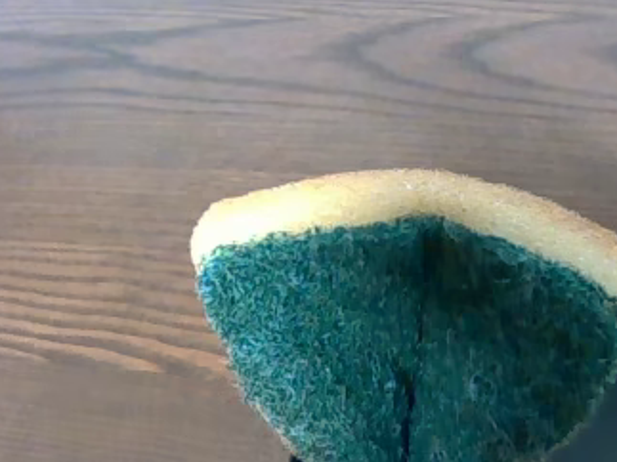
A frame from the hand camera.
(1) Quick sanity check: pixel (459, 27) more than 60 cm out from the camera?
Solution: Nope
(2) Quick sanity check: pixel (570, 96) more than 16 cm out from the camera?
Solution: Yep
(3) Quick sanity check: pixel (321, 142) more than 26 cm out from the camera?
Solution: Yep
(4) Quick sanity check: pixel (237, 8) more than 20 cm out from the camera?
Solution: Yep
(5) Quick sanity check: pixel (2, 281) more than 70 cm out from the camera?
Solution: Nope
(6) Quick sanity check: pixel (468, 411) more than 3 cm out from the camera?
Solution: Yep
